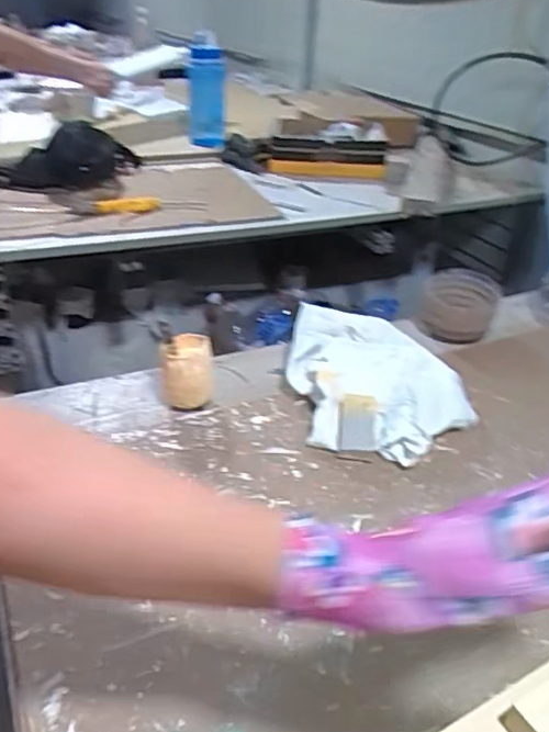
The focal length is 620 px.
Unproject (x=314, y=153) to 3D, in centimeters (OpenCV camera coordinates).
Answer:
(11.0, -58.5, 168.8)

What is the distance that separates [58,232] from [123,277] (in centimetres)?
15.9

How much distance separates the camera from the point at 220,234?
1311 mm

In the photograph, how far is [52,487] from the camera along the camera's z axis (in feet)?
0.924

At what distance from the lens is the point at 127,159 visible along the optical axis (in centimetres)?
164.5

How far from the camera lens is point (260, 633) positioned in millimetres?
454

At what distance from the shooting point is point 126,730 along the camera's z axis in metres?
0.393

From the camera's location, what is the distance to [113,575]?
292mm

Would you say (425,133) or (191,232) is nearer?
(191,232)

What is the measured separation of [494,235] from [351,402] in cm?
137.0

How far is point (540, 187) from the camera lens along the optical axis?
164.2 cm

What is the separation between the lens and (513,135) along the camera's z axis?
5.501ft

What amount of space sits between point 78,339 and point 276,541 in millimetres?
1544

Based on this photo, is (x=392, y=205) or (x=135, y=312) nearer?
(x=392, y=205)

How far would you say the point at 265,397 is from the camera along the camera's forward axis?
2.384 ft

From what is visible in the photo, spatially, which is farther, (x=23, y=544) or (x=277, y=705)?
(x=277, y=705)

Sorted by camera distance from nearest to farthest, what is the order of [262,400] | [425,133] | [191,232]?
[262,400] → [191,232] → [425,133]

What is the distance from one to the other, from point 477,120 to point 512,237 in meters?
0.350

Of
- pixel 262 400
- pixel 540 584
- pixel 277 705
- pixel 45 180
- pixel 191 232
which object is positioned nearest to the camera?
pixel 540 584

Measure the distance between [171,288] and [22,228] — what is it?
556mm

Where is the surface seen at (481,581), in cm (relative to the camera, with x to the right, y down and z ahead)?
(9.0, 9.4, 27.1)

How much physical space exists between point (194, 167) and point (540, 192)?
3.162 ft

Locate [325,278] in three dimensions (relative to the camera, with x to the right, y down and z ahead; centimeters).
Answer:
(16.4, -28.3, 198.8)
